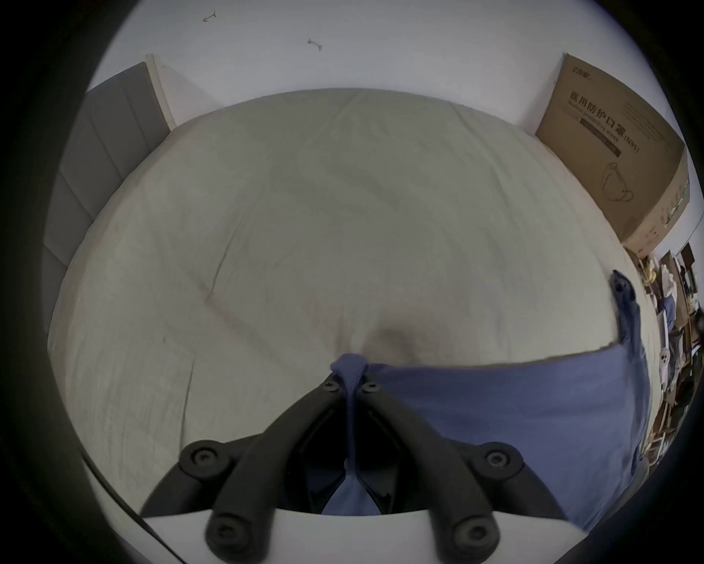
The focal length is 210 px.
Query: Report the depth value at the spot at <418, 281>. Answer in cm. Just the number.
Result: 15.1
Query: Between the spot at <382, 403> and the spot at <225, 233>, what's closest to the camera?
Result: spot at <382, 403>
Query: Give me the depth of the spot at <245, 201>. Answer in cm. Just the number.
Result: 18.9
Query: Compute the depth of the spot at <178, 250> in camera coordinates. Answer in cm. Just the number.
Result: 16.0
